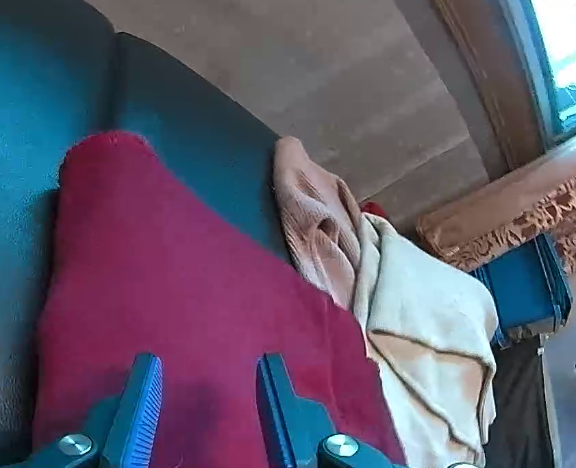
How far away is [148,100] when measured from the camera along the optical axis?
35.1cm

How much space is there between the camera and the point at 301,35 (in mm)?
644

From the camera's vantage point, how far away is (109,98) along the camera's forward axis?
12.22 inches

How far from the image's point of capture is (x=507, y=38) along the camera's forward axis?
2.314ft

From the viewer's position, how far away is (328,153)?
0.898 meters

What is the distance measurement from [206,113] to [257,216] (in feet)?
0.396

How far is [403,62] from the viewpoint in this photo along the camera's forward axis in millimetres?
726

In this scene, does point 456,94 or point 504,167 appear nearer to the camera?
point 456,94

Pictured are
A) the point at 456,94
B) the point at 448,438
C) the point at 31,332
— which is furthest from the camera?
the point at 456,94

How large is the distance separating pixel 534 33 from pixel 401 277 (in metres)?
0.640

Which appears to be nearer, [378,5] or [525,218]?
[378,5]

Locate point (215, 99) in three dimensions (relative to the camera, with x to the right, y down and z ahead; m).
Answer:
(-0.077, -0.150, 0.452)

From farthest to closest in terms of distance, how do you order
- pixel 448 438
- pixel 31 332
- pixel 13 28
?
1. pixel 448 438
2. pixel 13 28
3. pixel 31 332

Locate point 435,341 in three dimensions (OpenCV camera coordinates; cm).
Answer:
(18.4, 12.7, 48.8)

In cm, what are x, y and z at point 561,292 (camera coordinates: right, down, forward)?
(73.6, 14.2, 95.3)

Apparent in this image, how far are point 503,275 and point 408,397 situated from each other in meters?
0.770

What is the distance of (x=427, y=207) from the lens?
113.7 cm

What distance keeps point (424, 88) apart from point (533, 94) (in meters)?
0.310

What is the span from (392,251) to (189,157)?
0.895ft

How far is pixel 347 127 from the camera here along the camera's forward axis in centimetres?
84.2

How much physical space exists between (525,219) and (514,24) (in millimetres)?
465

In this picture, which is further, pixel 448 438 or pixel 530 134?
pixel 530 134

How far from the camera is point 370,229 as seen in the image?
51.2 cm
